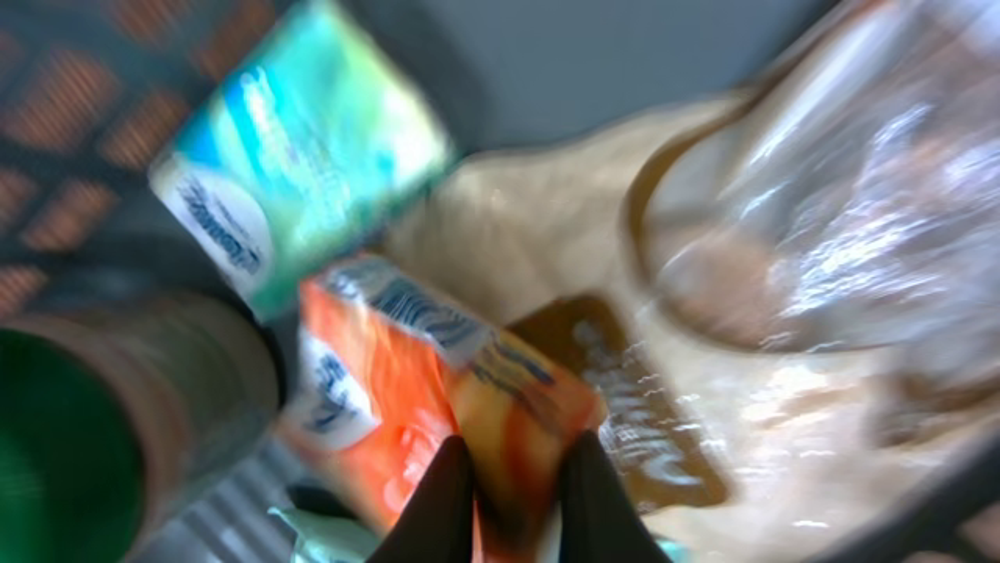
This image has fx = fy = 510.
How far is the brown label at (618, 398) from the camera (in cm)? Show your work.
True size ≈ 6.9 cm
Opposite edges: (553, 304), (694, 505)
Apparent size = sqrt((694 - 553)^2 + (505 - 304)^2) = 246 px
Depth = focal length * true size / apparent size = 510 * 6.9 / 246 = 14.3 cm
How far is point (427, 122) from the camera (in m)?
0.13
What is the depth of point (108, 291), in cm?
17.2
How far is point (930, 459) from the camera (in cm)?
14.1
